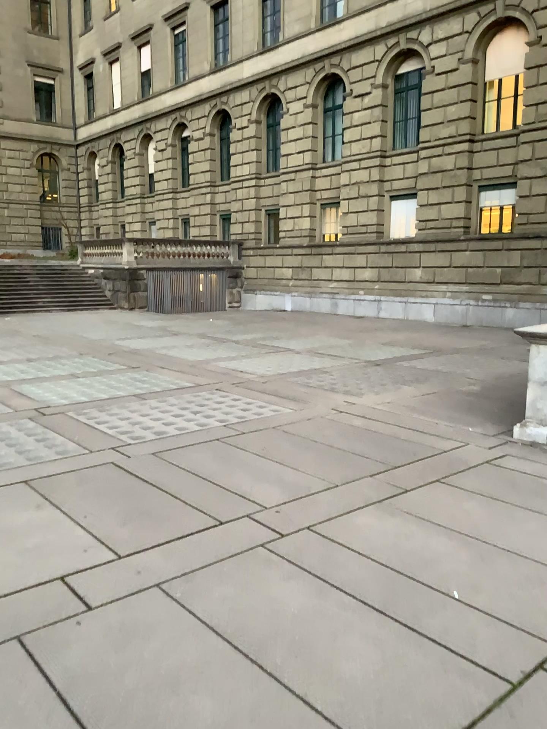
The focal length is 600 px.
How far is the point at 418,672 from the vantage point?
260cm

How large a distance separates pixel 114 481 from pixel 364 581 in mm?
2303

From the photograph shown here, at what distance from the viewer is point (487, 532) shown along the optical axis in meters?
3.95

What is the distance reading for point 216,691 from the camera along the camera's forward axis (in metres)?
2.45

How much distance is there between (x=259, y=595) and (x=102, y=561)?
991 millimetres

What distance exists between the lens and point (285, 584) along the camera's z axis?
332 centimetres

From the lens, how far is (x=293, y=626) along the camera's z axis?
292 cm

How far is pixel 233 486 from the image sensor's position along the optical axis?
475cm

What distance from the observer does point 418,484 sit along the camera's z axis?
4.81 m

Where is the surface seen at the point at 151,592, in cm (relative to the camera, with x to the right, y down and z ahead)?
(-64, 125, 321)

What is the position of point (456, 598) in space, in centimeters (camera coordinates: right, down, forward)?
(96, 127, 318)

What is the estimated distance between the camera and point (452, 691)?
247cm

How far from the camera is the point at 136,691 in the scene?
2.45 meters

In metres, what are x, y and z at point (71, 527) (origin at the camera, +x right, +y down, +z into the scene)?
(-1.33, 1.12, 3.99)

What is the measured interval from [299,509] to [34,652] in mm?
2073
